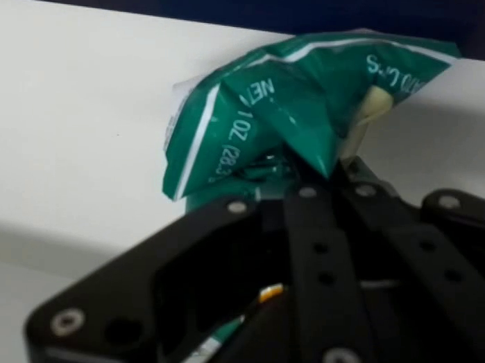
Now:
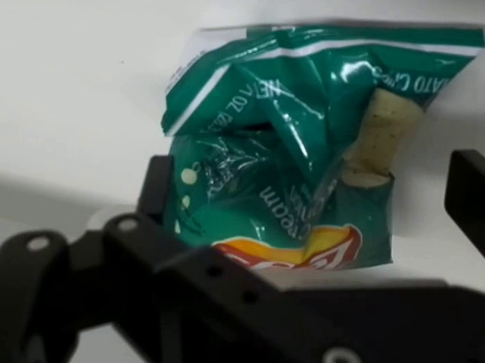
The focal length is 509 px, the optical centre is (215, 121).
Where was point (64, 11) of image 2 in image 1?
[75, 98]
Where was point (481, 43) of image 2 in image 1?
moved
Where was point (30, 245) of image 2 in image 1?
on the gripper
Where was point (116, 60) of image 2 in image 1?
[117, 134]
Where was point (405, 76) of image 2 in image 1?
moved
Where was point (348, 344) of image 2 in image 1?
on the gripper
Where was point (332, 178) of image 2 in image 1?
moved
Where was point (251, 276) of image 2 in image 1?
on the gripper
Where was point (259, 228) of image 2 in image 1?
hidden
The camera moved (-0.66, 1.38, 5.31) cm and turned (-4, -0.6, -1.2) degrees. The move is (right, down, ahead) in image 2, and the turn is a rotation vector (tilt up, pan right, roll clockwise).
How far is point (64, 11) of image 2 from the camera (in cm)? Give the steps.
Match in image 1: (75, 98)
Lens distortion: small
Corrected for the turn = (75, 98) rotated by (4, 0.6, 1.2) degrees = (81, 59)
Shift in y = 59 − 11 = 48 px
Pixels from centre = 59 − 121 = -62 px
Depth = (focal length × move down − pixels from centre × move ahead) / shift = (509 × 1.38 − (-62) × 5.31) / 48 = (702.42 − (-329.22)) / 48 = 1031.64 / 48 = 21.5 cm
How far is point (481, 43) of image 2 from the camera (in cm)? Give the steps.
Match in image 1: it moved, so can't triangulate
Estimated depth ≈ 16.5 cm
